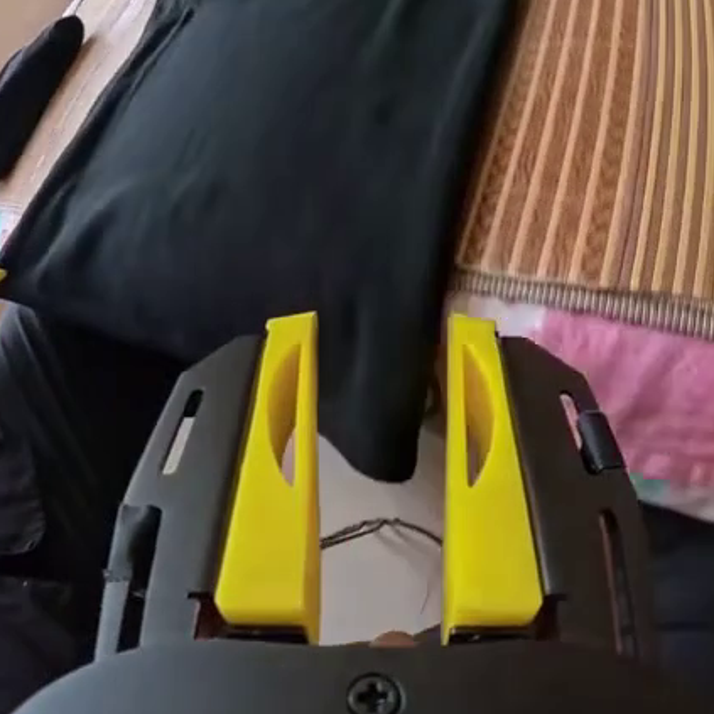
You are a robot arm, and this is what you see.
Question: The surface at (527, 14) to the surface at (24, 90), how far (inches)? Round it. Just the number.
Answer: 31

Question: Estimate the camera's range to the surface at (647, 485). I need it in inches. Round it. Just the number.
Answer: 7

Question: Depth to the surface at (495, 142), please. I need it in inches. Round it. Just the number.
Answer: 8

